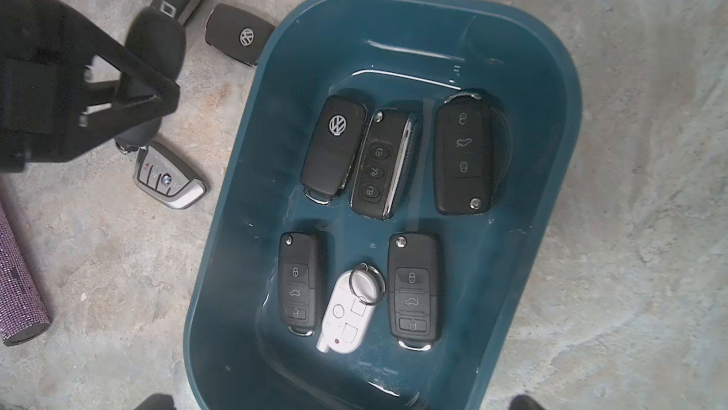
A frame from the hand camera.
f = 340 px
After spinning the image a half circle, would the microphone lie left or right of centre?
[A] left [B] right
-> [B] right
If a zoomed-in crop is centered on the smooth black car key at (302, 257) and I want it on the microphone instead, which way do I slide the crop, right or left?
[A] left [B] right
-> [A] left
